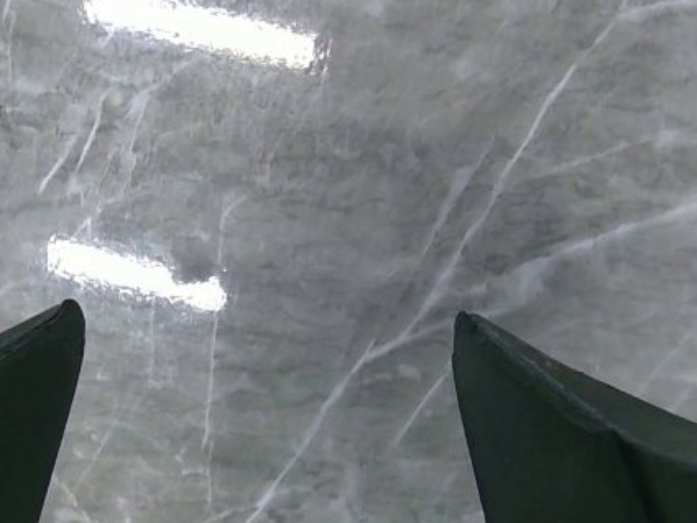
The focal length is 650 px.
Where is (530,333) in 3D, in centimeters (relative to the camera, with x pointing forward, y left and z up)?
(24.4, -6.6, -2.6)

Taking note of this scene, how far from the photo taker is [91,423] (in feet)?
0.790

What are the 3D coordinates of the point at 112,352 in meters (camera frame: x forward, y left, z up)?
(0.235, 0.088, -0.034)

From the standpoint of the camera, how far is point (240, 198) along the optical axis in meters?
0.226

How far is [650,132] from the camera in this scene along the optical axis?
231mm

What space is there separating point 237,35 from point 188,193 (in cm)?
5.7

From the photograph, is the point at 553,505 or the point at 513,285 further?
the point at 513,285

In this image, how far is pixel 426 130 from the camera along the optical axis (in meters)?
0.225

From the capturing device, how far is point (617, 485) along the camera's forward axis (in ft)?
0.255

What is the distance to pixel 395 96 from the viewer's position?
22.2 cm

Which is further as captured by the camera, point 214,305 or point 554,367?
point 214,305

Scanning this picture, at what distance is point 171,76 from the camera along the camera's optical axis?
0.704ft

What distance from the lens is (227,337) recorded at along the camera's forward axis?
9.33 inches

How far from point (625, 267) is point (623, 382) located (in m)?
0.045

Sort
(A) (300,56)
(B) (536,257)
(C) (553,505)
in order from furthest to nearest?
(B) (536,257), (A) (300,56), (C) (553,505)

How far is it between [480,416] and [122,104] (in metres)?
0.159

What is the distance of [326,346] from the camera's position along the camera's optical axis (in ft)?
0.788

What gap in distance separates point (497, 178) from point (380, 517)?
5.46 inches

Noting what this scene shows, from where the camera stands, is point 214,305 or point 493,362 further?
point 214,305

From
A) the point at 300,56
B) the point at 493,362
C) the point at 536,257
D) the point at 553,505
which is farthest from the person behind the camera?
the point at 536,257

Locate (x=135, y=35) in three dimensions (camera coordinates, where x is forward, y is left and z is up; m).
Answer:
(0.211, 0.072, 0.077)

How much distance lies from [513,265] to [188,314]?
0.120m

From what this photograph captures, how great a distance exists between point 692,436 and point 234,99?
17.5 centimetres
